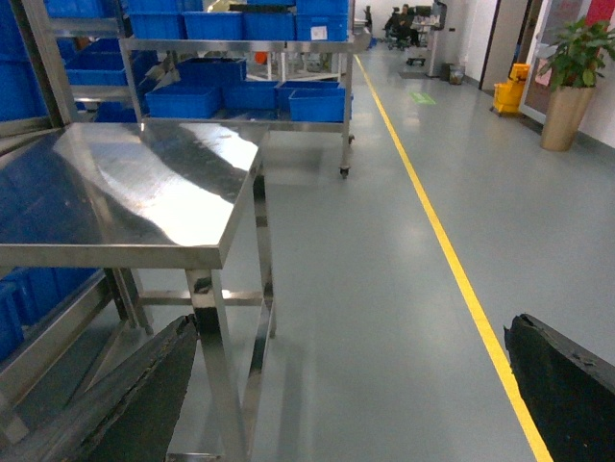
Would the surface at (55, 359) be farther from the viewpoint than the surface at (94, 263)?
Yes
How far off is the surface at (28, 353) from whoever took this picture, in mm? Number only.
968
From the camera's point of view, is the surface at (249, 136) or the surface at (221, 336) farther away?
surface at (249, 136)
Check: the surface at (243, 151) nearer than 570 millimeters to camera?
No
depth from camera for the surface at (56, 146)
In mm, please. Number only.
879
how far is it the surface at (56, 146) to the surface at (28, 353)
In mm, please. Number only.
523
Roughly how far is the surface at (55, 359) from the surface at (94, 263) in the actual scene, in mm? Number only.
754
